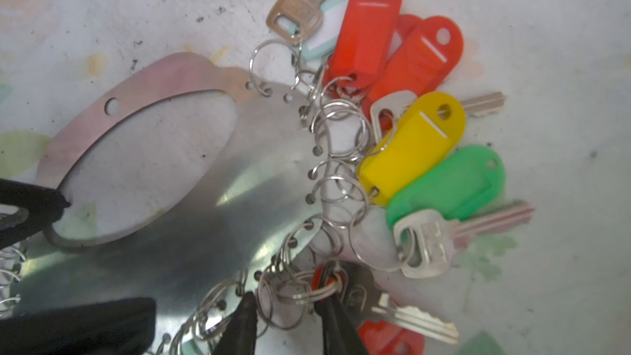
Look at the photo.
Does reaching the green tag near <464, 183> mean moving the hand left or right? right
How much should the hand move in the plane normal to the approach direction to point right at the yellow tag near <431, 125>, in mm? right 57 mm; up 53 mm
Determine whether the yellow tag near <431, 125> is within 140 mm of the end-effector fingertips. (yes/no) yes
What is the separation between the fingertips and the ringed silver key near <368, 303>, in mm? roughly 33 mm
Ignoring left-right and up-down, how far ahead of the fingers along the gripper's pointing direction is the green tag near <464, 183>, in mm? roughly 22 mm
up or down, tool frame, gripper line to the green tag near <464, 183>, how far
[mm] up 36 mm
